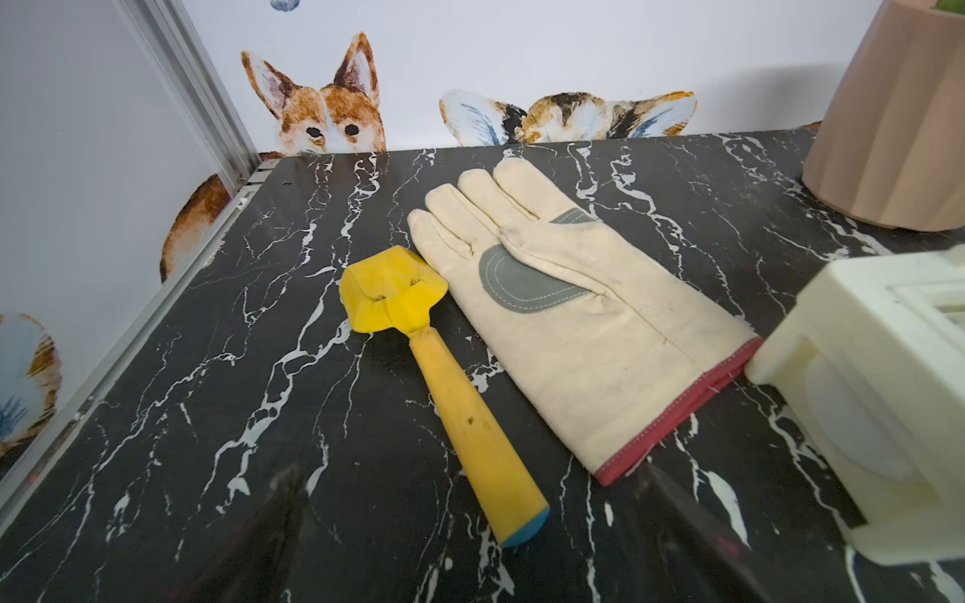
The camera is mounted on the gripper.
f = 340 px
In the photo, the glove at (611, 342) is found to the right of the gripper.
The glove lies at roughly 20.3 cm from the camera.
